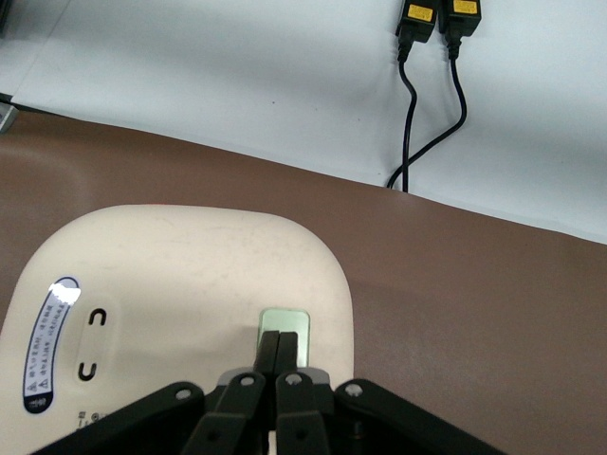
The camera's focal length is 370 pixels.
Estimate the camera's range to the cream-white rounded-square rice cooker @ (x=181, y=313). Use mm.
184
From this vantage point, how far off is the spot at pixel (x=475, y=399) (mm)?
357
is the spot at pixel (x=65, y=240) nearer to camera compared to the spot at pixel (x=45, y=174)
Answer yes or no.
Yes.
Along the viewing direction, how far away is the spot at pixel (x=416, y=153) (mm)?
435
Pick the nearer of the spot at pixel (x=67, y=122) and the spot at pixel (x=229, y=428).
spot at pixel (x=229, y=428)
